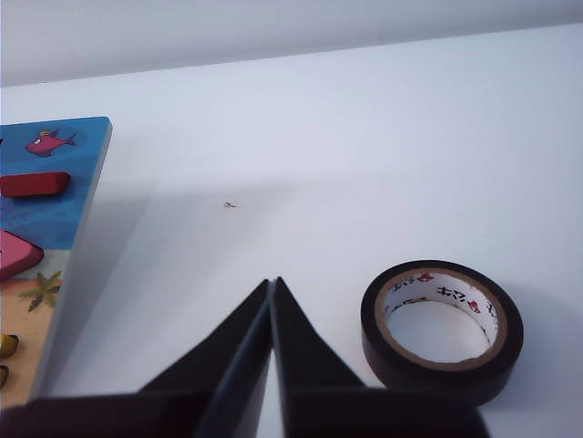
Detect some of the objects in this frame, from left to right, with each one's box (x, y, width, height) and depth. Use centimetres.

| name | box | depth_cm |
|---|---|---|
| red wooden block | [0, 172, 70, 25] | 22.0 |
| red wooden block | [0, 230, 44, 51] | 19.7 |
| colorful wooden puzzle board | [0, 118, 111, 291] | 19.2 |
| black tape roll | [361, 260, 163, 145] | 14.7 |

